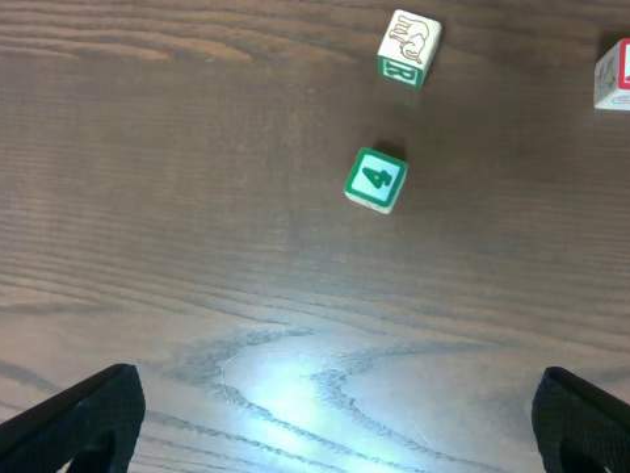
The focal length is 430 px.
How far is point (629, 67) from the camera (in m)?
0.24
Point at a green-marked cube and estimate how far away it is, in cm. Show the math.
Position in the image: (378, 171)
Edges: (365, 206), (386, 155)
Apparent size = √((386 - 365)² + (206 - 155)²) = 55 px
True size ≈ 3.2 cm
Depth = focal length × true size / apparent size = 430 × 3.2 / 55 = 25.0 cm
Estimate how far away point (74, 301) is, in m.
0.31
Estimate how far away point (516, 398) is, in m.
0.26
